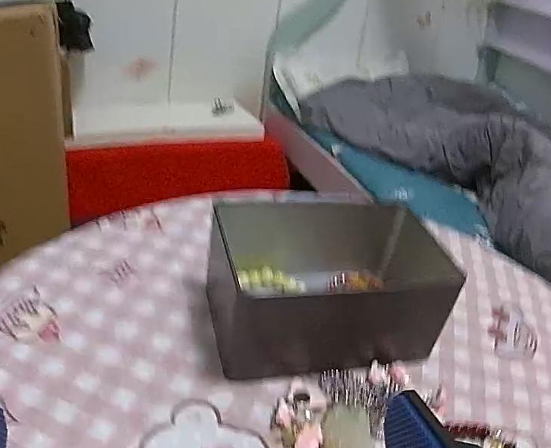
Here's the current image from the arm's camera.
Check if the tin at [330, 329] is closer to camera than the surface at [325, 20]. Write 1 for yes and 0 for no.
1

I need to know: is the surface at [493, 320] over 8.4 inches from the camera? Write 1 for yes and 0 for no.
1

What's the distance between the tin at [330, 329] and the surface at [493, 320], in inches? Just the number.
6.9

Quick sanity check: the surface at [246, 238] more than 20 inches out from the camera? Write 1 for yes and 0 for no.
0

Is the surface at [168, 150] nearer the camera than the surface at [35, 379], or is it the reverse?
surface at [35, 379]

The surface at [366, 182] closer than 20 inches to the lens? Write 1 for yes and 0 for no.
0

